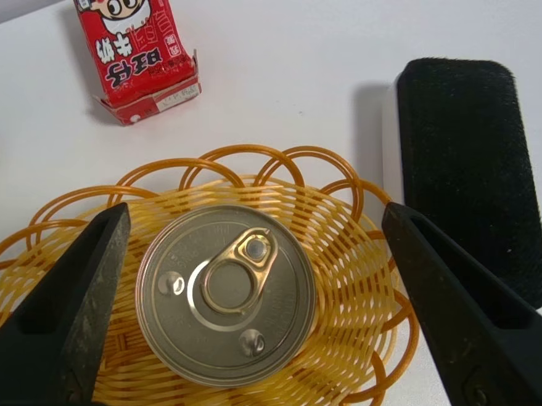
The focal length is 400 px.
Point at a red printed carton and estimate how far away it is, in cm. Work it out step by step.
Position in the image: (147, 69)
Edges: (96, 63), (181, 44)
Size in pixels = √((181 - 96)² + (63 - 44)²) = 87 px
Actual size ≈ 4.8 cm
Distance = focal length × actual size / size in pixels = 400 × 4.8 / 87 = 22.1 cm
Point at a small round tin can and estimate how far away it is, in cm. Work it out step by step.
Position in the image: (224, 284)
Edges: (225, 205), (225, 386)
Size in pixels = 386 - 205 = 181 px
Actual size ≈ 6.7 cm
Distance = focal length × actual size / size in pixels = 400 × 6.7 / 181 = 14.8 cm
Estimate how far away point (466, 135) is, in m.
0.192
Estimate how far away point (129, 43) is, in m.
0.216
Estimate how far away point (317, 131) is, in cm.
23.2
